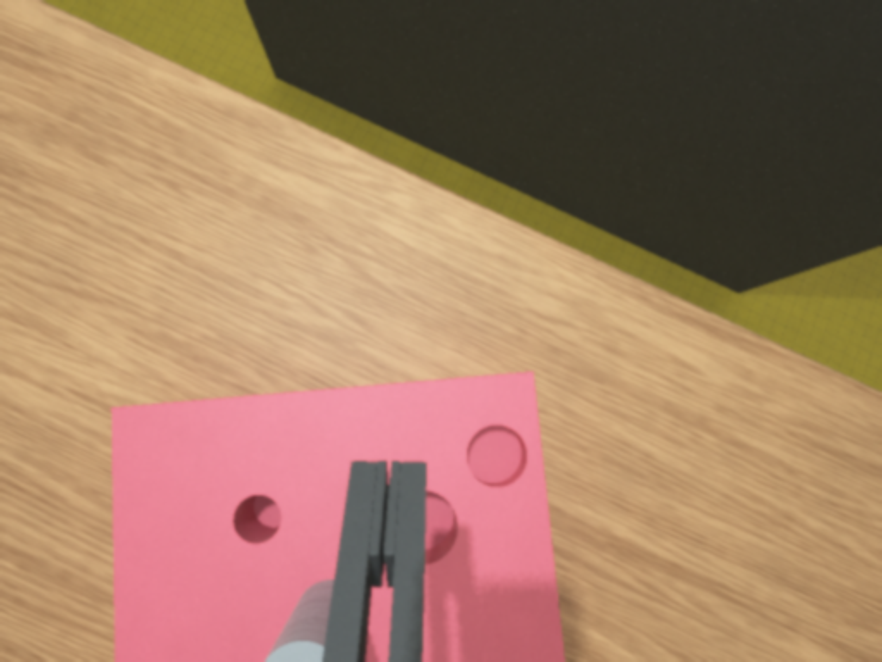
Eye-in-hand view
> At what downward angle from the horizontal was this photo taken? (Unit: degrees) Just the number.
82
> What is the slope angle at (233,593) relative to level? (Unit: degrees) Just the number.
0
